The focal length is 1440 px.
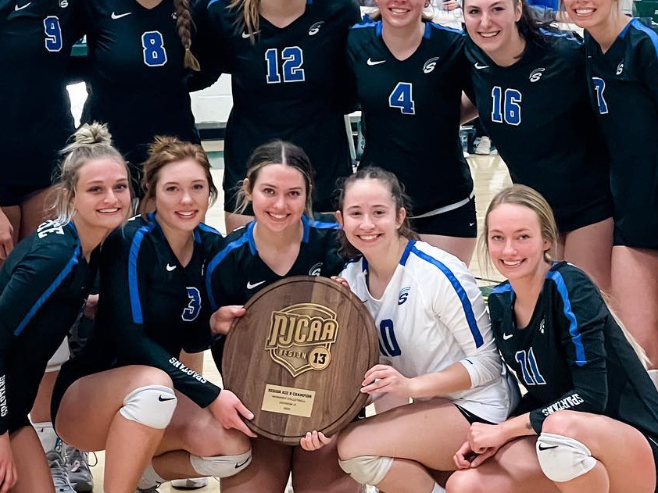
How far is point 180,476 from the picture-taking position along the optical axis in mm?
4168

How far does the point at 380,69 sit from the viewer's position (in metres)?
4.46

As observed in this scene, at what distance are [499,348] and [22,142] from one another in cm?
161

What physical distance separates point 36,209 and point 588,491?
1.93 metres

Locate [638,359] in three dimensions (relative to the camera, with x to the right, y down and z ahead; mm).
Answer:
(832, 302, 3883)

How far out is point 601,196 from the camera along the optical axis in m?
4.27

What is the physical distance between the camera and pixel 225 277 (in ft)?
13.7

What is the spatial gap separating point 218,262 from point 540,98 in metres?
1.05

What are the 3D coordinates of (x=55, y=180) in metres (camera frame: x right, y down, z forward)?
(-0.84, -0.20, 4.41)

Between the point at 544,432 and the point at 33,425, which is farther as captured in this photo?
the point at 33,425

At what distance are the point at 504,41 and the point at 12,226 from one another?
1.63 metres

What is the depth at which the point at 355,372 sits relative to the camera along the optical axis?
3965mm

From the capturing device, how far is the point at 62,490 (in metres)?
4.44

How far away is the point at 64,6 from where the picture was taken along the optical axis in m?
4.46

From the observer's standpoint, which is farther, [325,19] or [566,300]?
[325,19]

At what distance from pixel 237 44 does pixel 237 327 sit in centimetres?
98

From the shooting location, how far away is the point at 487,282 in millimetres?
7892

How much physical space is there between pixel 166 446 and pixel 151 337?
312mm

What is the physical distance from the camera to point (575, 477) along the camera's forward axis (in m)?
3.65

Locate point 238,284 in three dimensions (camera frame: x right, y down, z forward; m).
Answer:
(-0.26, 0.11, 4.18)
